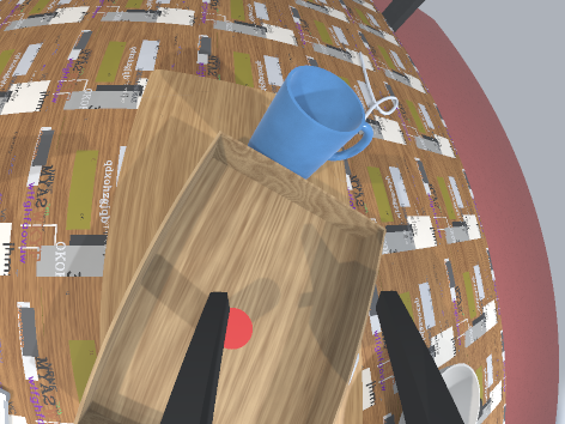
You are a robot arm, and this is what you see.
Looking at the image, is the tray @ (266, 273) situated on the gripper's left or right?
Left.
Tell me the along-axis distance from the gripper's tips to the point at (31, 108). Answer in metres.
0.156 m.
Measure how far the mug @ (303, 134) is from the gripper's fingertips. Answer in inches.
5.7 in.
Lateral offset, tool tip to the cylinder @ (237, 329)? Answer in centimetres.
Left 3.9 cm.
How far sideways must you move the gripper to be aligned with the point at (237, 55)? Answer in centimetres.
Left 7.2 cm.
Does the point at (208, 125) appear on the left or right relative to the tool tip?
Left.
